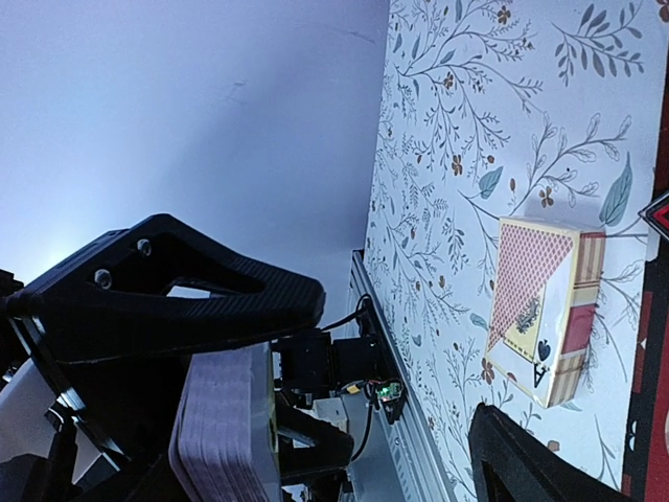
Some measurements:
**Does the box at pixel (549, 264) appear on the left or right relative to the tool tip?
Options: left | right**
right

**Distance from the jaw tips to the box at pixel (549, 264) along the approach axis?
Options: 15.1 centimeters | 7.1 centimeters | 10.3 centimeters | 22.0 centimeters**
7.1 centimeters

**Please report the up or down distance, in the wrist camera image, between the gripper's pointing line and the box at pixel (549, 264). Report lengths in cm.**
Up: 1.6 centimeters.

